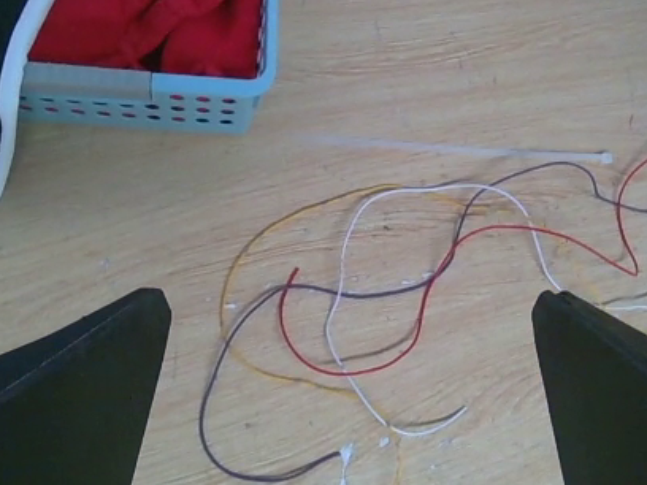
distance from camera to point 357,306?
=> 397 millimetres
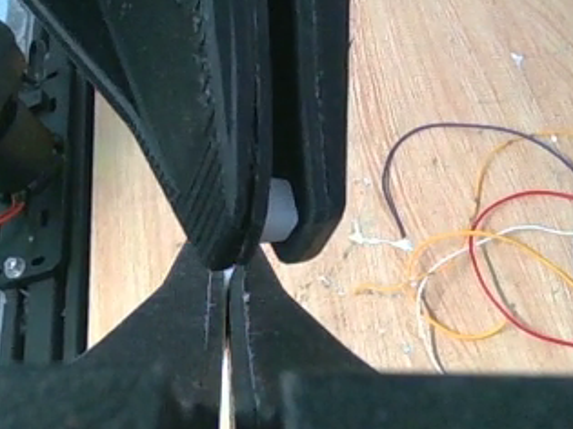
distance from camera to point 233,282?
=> 110 millimetres
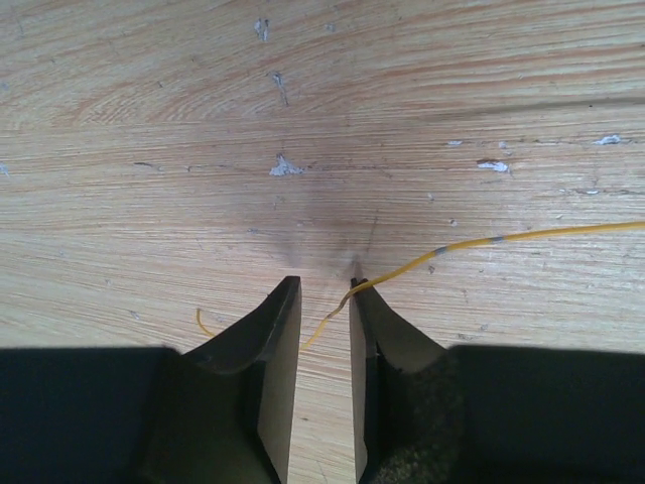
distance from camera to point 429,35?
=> 102 millimetres
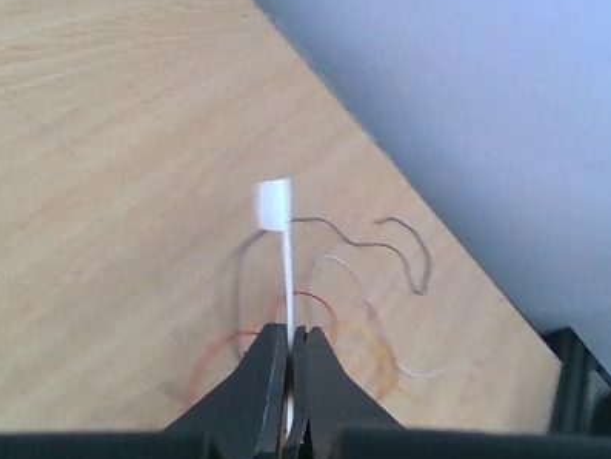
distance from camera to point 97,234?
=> 438 millimetres
